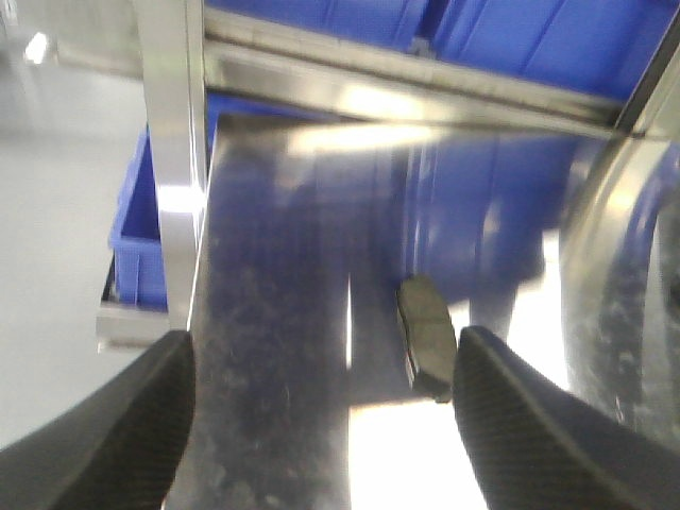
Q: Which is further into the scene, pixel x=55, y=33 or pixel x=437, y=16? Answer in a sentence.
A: Between pixel x=55, y=33 and pixel x=437, y=16, the object deeper in the scene is pixel x=437, y=16.
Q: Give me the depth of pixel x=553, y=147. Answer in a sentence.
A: The distance between the lens and pixel x=553, y=147 is 65.6 cm.
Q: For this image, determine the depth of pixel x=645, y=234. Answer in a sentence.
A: The scene depth at pixel x=645, y=234 is 53.5 cm.
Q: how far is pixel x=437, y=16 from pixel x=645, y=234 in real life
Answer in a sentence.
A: The Euclidean distance from pixel x=645, y=234 to pixel x=437, y=16 measures 38.6 cm.
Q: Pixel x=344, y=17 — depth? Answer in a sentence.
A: In camera coordinates, pixel x=344, y=17 has a depth of 70.7 cm.
